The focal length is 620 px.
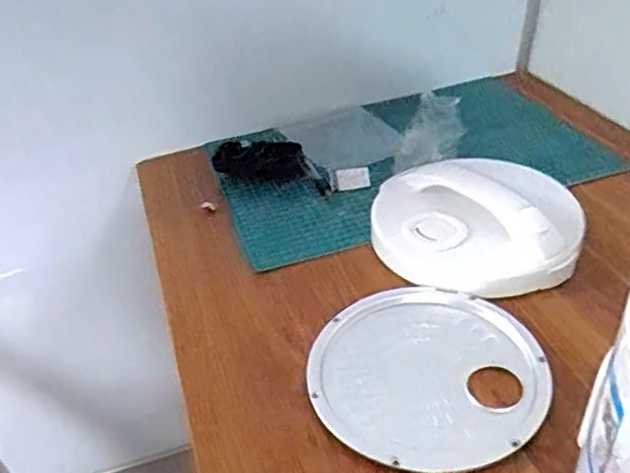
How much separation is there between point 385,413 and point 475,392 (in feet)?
0.243

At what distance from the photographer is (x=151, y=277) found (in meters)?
0.887

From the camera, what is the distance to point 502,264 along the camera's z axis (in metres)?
0.562

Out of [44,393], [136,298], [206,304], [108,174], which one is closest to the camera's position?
[206,304]

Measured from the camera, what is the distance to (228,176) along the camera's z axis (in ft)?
2.493

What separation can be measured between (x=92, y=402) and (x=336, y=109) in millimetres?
626

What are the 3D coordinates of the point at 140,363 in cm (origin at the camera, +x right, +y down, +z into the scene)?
(-28.0, 20.4, 98.8)

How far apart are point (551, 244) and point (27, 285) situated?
0.686 metres

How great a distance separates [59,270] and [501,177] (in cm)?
59.3

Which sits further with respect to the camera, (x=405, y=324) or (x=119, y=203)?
(x=119, y=203)

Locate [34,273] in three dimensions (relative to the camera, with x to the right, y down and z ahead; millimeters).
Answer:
(-391, 51, 852)

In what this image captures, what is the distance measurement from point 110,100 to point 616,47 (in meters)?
0.772

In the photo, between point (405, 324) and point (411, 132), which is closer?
point (405, 324)

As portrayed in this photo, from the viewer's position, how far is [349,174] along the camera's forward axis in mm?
727

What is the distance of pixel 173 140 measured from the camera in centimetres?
80.1

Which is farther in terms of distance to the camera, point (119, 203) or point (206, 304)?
point (119, 203)

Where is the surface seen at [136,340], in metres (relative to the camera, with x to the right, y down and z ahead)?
(-0.279, 0.163, 0.961)

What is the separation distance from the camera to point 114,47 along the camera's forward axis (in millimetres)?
489

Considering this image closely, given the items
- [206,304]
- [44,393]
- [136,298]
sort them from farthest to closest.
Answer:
[44,393] > [136,298] > [206,304]

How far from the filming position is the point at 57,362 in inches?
37.95

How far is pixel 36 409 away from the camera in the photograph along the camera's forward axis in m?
1.021

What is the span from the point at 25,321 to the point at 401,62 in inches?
26.55

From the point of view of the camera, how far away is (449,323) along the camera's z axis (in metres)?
0.544
